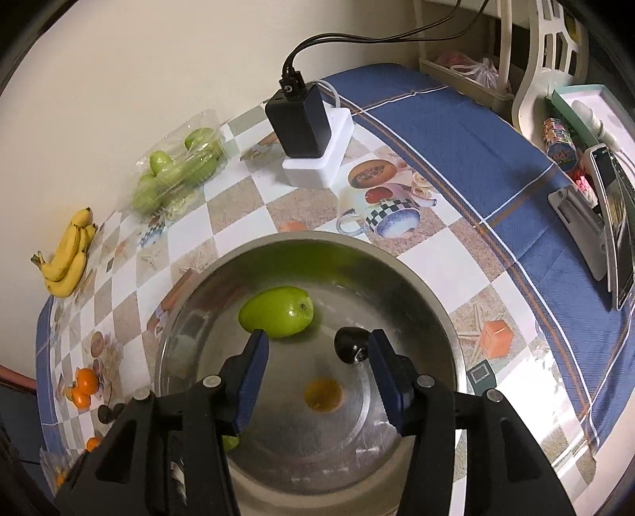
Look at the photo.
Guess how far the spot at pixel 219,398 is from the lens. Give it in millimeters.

69 millimeters

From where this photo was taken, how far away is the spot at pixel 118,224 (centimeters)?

34.2 centimeters

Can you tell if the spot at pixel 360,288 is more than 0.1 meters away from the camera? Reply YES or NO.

YES

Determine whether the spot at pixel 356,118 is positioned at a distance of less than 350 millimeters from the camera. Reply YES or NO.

YES

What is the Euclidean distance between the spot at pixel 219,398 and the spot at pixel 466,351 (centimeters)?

16.2 centimeters

